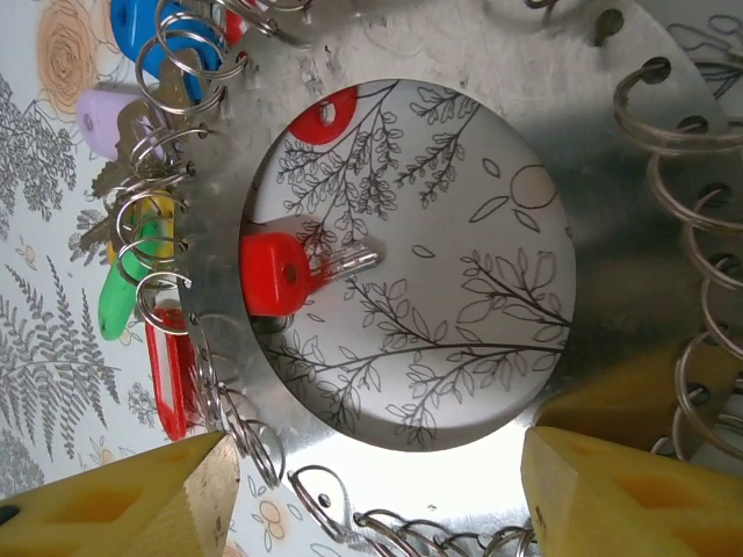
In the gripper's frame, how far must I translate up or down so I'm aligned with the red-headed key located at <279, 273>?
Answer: It's 2.4 cm up.
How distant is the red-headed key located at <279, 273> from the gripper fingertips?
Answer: 5.0 cm from the fingertips.
